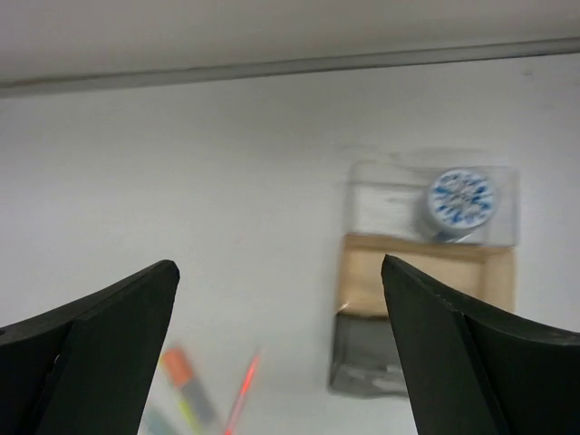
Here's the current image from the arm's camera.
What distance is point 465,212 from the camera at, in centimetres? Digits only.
32.9
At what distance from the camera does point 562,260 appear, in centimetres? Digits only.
37.6
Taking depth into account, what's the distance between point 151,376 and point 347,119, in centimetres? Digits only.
38.5
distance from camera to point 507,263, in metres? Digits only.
0.385
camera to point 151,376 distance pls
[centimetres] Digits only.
12.3
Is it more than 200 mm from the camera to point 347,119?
Yes
